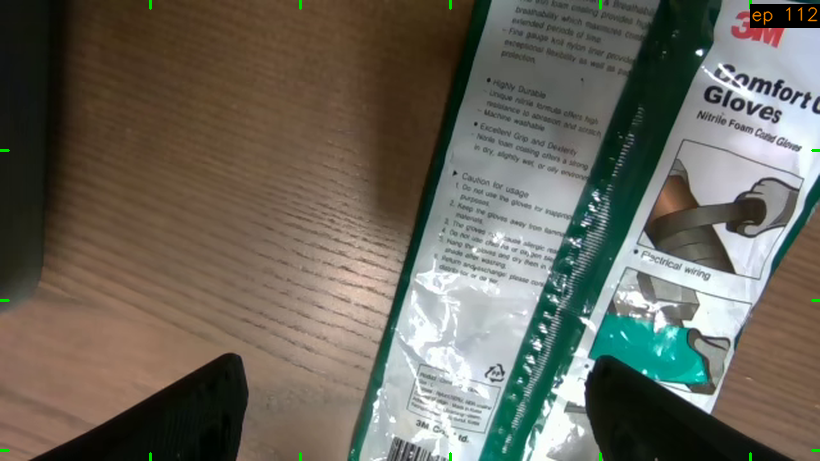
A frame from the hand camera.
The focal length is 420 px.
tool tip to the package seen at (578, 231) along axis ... 6.3 centimeters
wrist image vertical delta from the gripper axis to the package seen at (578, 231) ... 0.7 centimeters up
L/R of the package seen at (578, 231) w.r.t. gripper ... Right
